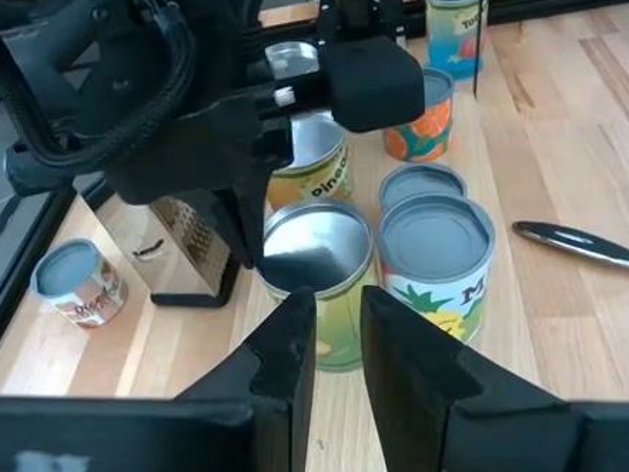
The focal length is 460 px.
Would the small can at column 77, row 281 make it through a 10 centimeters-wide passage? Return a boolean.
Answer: true
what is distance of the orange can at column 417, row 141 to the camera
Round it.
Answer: 40 centimeters, roughly.
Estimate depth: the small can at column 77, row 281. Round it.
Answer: About 41 centimeters.
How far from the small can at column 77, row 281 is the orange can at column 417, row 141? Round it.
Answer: I get 32 centimeters.
